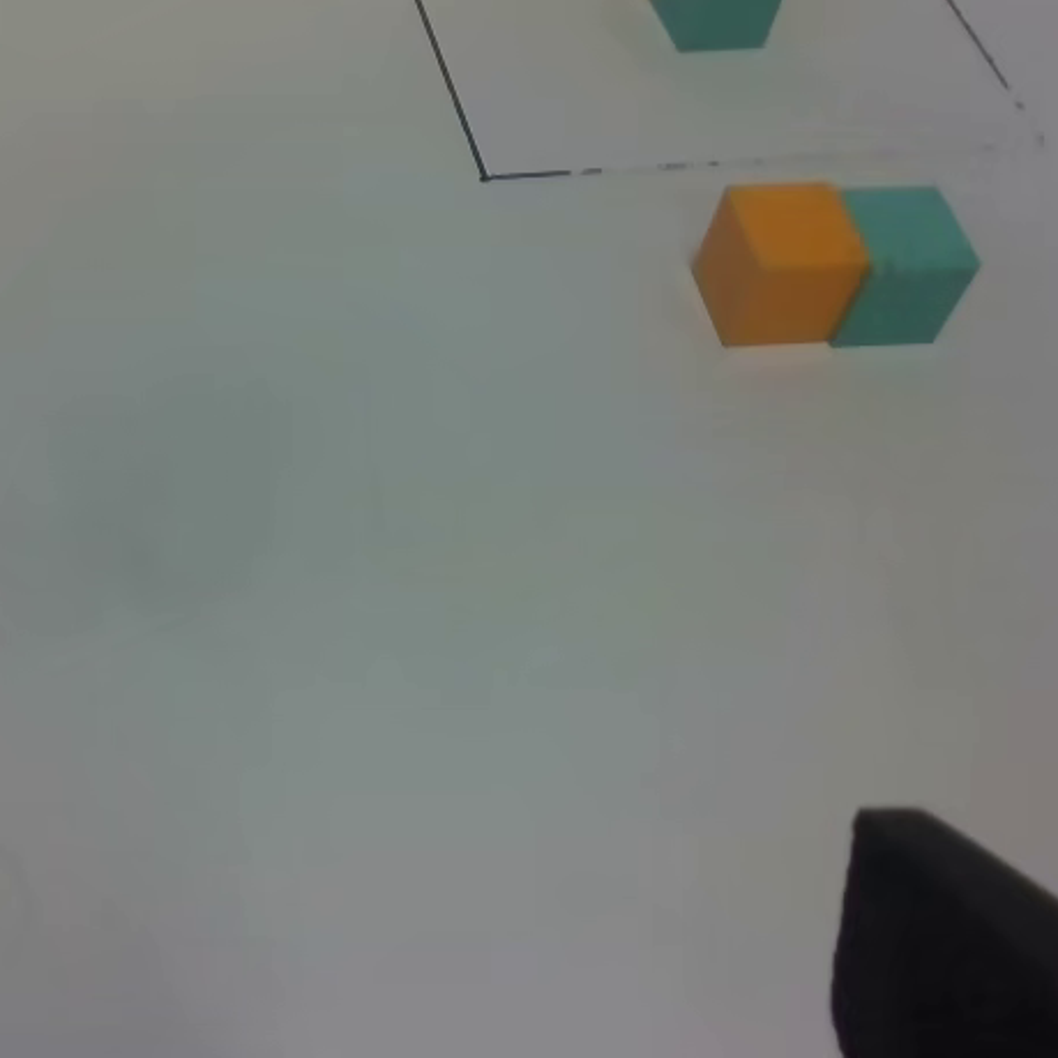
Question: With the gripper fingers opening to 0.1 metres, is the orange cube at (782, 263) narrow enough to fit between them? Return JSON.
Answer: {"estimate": true}

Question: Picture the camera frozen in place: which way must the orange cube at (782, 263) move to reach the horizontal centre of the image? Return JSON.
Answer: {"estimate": "left"}

